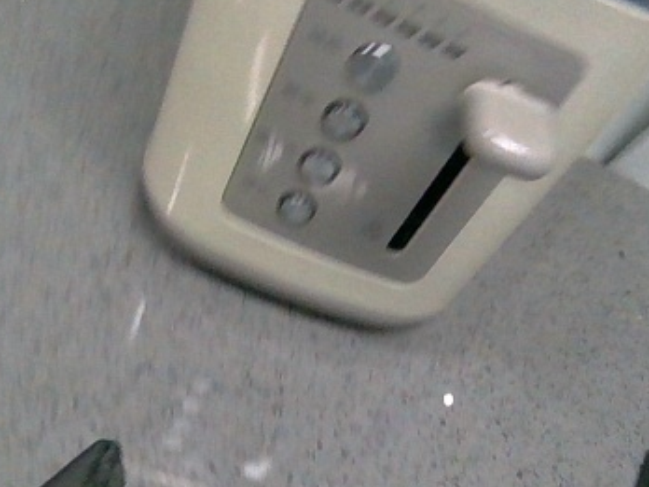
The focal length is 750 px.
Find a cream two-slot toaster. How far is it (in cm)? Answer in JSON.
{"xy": [409, 47], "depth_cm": 21.7}
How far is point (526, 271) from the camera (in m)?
0.419
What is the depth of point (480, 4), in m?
0.205
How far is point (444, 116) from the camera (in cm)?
23.1
